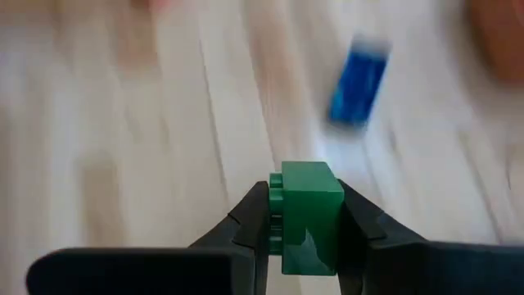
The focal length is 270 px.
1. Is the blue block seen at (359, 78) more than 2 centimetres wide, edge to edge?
Yes
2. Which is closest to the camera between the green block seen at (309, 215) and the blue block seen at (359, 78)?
The green block
